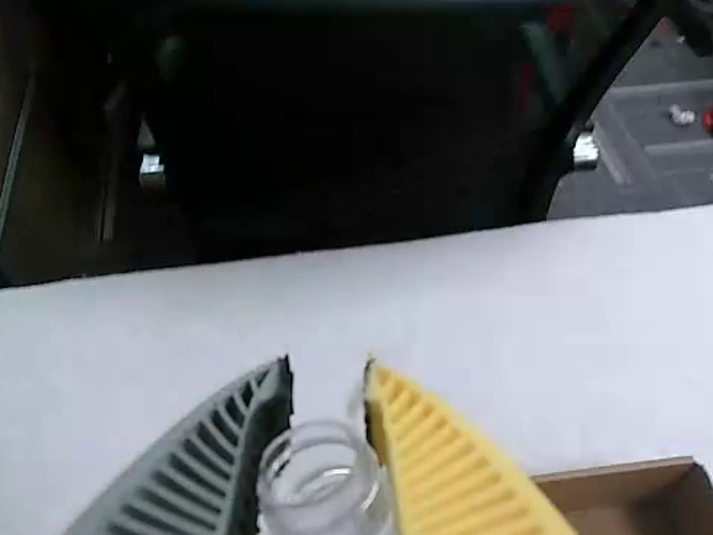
Give the 3D distance separating pixel (434, 502) and pixel (494, 404).

360 mm

Which of these two is further from the camera: pixel (434, 502), pixel (712, 98)?

pixel (712, 98)

From where this photo was taken, how far away is pixel (588, 389)?

451 mm

Tell me how far it is between pixel (588, 389) and pixel (496, 297).

94 mm

As seen in the photo, which lies farther from the camera: pixel (458, 139) or pixel (496, 297)?

pixel (458, 139)

Nearer to camera: pixel (494, 404), or pixel (691, 506)?

pixel (691, 506)

Can you measure pixel (458, 139) to pixel (691, 506)?

372 mm

